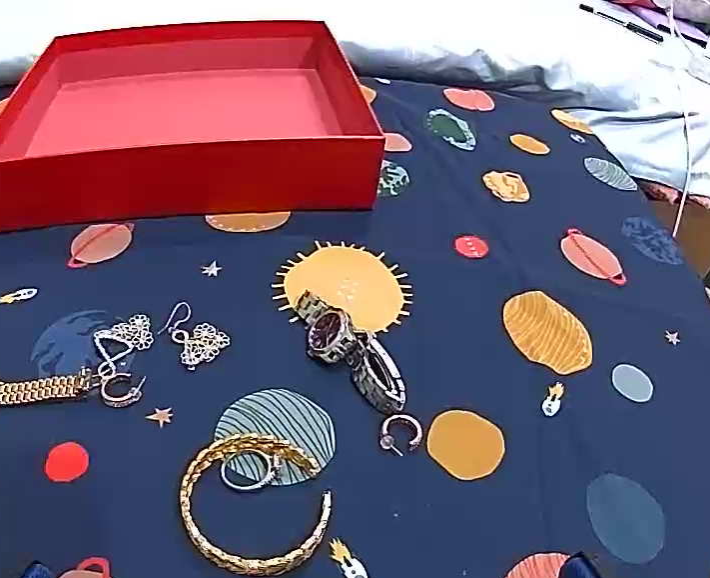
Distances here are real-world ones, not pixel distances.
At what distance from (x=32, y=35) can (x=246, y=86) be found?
0.757 ft

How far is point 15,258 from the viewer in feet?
1.035

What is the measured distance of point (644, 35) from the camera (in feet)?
2.692

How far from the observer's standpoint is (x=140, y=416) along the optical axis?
0.247m

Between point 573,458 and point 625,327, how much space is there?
0.107 m

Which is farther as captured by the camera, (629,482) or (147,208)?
(147,208)

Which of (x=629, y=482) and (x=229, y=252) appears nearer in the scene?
(x=629, y=482)

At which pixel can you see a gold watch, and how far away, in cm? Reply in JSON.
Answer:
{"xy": [16, 391], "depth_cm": 24.6}

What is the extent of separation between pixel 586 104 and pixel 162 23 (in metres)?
0.424

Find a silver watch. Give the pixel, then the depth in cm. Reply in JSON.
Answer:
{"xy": [346, 341], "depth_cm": 27.3}

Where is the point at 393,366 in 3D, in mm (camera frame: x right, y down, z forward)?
(17, 34, 272)

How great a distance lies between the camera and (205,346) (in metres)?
0.276

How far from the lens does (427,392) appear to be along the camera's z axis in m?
0.274

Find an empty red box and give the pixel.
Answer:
(176, 131)

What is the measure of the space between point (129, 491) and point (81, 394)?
0.055 m

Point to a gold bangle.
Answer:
(256, 516)

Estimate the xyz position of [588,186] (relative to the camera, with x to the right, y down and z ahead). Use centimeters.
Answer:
(17.9, -8.3, 45.2)

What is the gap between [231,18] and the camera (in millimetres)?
553

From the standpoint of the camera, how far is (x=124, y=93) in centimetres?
48.3

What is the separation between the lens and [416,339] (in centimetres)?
29.8

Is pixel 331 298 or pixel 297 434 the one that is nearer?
pixel 297 434
